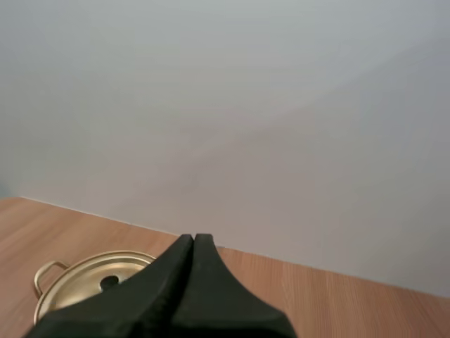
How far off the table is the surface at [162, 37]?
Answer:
around 38.6 cm
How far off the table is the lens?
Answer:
around 39.2 cm
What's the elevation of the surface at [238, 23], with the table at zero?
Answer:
around 41.5 cm
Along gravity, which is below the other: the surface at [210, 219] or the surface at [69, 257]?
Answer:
the surface at [69, 257]
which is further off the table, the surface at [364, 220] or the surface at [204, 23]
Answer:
the surface at [204, 23]
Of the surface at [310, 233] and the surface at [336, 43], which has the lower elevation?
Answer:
the surface at [310, 233]
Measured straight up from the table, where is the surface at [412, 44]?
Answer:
around 40.9 cm
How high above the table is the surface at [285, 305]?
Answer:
around 0.0 cm
